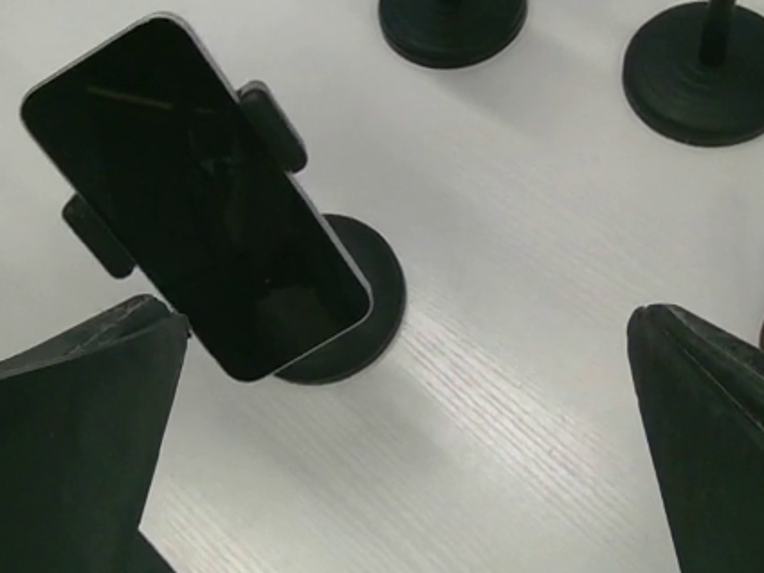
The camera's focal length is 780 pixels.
**Question:** For a 0.084 m opening, is the phone seen at (139, 125) narrow enough? Reply YES or NO.
**Answer:** YES

**Question:** What's the biggest dimension of the phone seen at (139, 125) (metres)? Use a full sentence.
**Answer:** In real life, the phone seen at (139, 125) is about 0.144 m long.

**Question:** Which object, the low stand seen at (707, 56) or the phone seen at (139, 125), has more distance to the camera? Use a full sentence.
**Answer:** Ranking the low stand seen at (707, 56) and the phone seen at (139, 125) by depth, the farther comes out as the low stand.

